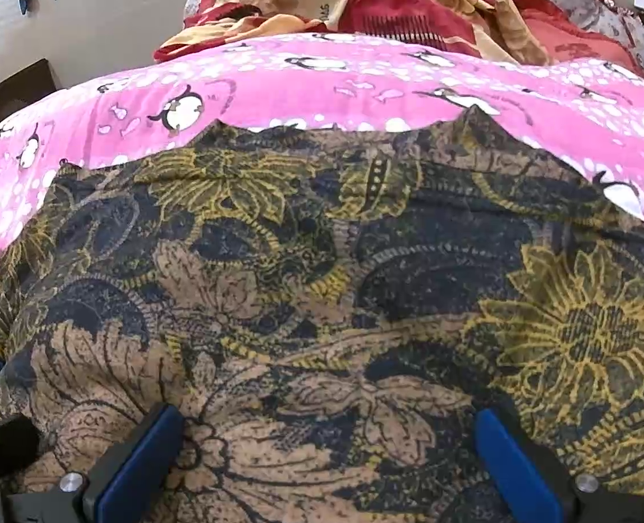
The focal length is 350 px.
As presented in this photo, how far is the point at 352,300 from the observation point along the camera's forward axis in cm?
11.3

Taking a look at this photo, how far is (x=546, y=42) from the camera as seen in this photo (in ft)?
1.804

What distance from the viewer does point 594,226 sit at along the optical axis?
4.50 inches

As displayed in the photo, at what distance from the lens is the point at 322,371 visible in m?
0.097

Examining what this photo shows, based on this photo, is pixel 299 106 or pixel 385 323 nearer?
pixel 385 323

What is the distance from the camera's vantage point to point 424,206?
12.6cm

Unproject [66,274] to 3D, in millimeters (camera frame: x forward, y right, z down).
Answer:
(133, -120, 2)

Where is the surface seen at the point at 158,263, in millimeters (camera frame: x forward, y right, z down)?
(125, -63, -1)

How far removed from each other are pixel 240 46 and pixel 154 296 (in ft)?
1.009

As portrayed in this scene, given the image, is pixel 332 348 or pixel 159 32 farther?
pixel 159 32

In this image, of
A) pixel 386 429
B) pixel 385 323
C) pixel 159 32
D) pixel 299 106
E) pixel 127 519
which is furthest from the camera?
pixel 159 32

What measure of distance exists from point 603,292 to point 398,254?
0.082 meters

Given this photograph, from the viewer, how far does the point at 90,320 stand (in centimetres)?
11.0

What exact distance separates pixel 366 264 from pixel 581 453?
0.315ft

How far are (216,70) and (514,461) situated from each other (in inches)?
12.12

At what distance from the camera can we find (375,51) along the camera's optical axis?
292mm

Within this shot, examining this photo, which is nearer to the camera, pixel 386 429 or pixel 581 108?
pixel 386 429

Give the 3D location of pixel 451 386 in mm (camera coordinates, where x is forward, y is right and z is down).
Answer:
(96, 39, 37)

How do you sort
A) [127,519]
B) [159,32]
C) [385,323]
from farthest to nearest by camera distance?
[159,32], [385,323], [127,519]

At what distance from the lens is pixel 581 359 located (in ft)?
0.299

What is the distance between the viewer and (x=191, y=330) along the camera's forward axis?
111mm

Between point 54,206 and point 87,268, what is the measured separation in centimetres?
8.4

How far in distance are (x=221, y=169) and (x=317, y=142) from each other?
0.047 meters
